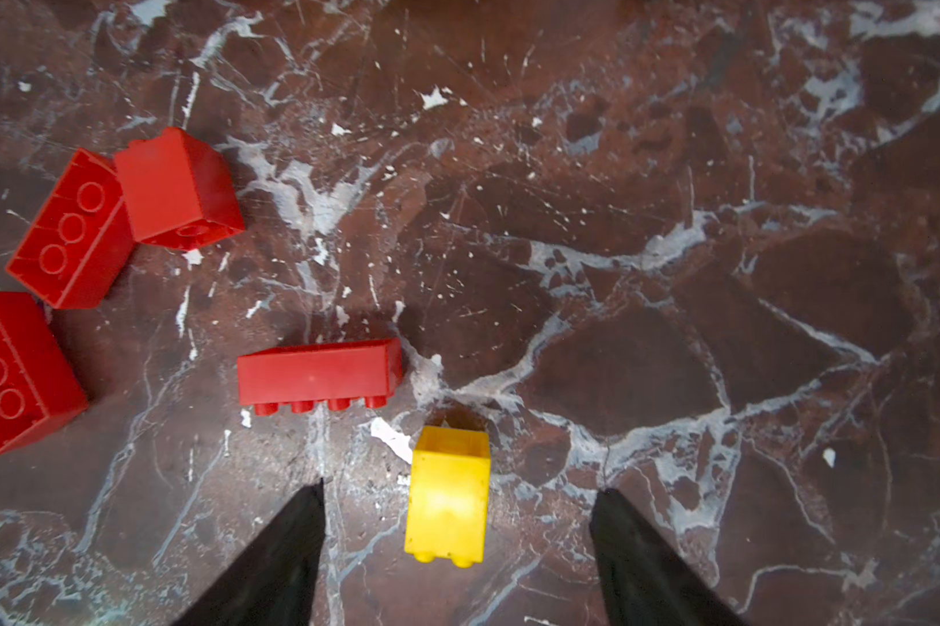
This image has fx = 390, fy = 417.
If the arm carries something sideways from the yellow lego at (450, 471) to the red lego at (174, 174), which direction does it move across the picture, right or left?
left
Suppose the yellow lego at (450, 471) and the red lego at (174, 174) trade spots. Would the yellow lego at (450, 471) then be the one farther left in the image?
yes
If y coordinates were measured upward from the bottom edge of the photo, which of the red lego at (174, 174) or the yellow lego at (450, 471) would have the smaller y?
the yellow lego
